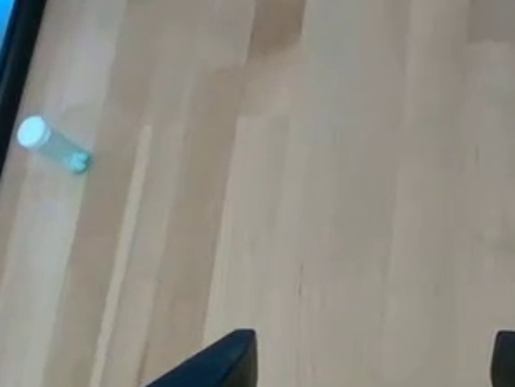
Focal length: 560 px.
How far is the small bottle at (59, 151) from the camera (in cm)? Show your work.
True size: about 6.6 cm
Endpoints: (21, 123), (84, 170)
Size in the image = sqrt((84 - 21)^2 + (170 - 123)^2) = 79 px
Depth = focal length * true size / size in the image = 560 * 6.6 / 79 = 46.8 cm
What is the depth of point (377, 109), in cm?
44.6
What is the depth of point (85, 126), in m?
0.522
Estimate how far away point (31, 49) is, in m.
0.569
